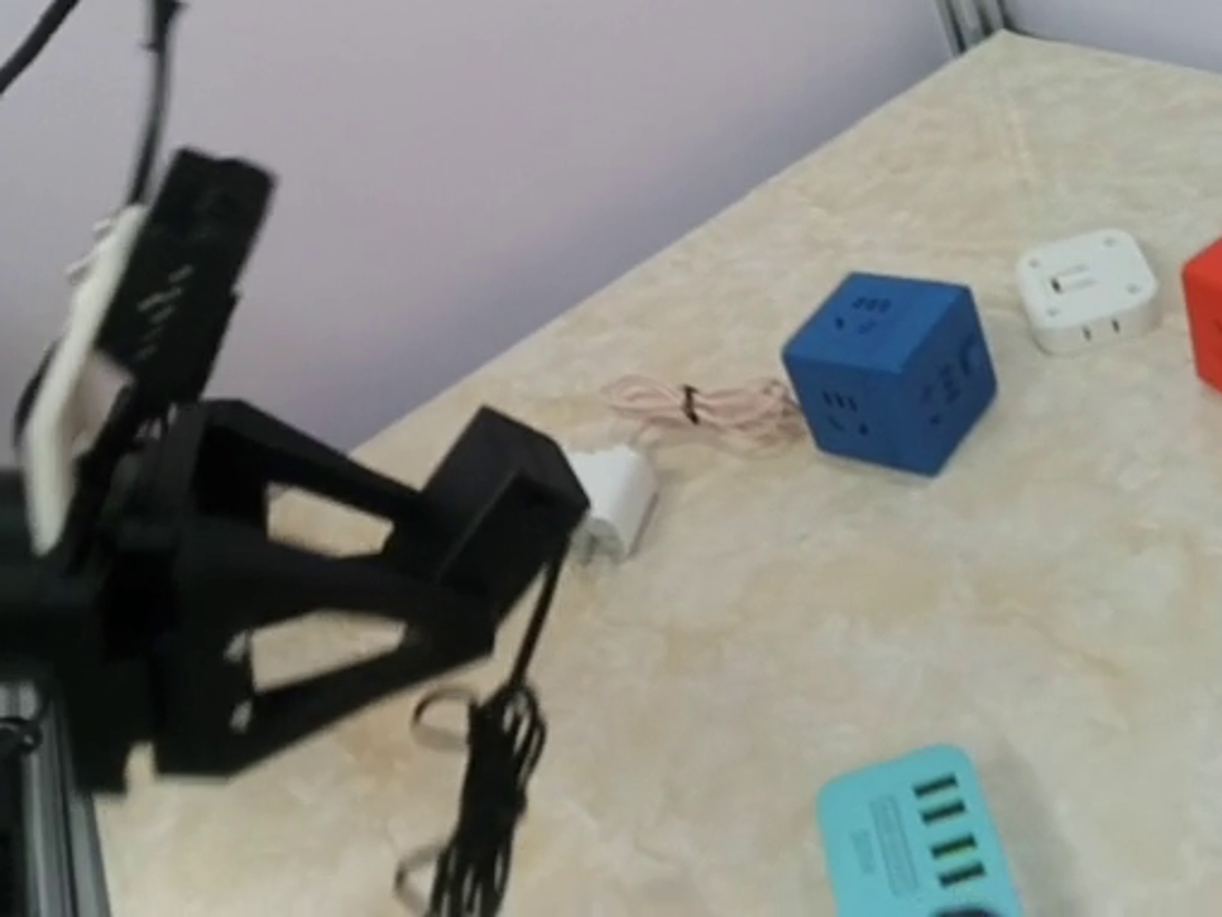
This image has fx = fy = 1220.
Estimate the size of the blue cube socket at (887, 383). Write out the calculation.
Real size ≈ 7.6 cm
Edge pixels: (874, 463), (904, 280)
Apparent size = sqrt((904 - 874)^2 + (463 - 280)^2) = 185 px
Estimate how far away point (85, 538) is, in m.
0.267
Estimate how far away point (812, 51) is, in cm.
78.3
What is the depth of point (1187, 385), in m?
0.448
